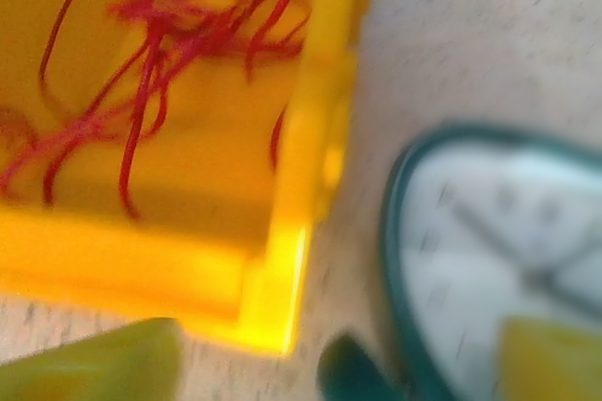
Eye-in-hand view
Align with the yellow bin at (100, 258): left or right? left
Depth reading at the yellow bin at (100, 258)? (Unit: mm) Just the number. 124
